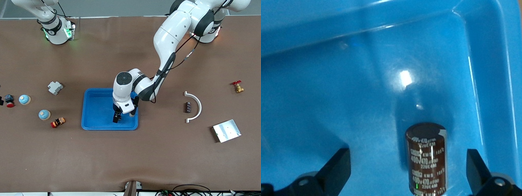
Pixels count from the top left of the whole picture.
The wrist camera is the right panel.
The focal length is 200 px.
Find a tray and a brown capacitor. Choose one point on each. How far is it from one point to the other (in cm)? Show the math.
Tray: pixel (515, 61), depth ~ 12.9 cm
Brown capacitor: pixel (425, 160), depth ~ 13.1 cm
Difference across the image ~ 8.7 cm
Depth difference = 13.1 - 12.9 = 0.2 cm
Distance = sqrt(difference across the image**2 + depth difference**2) = sqrt(8.7**2 + 0.2**2) = 8.7 cm
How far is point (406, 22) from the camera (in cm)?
13.4
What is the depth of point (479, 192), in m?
0.09
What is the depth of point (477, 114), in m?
0.17
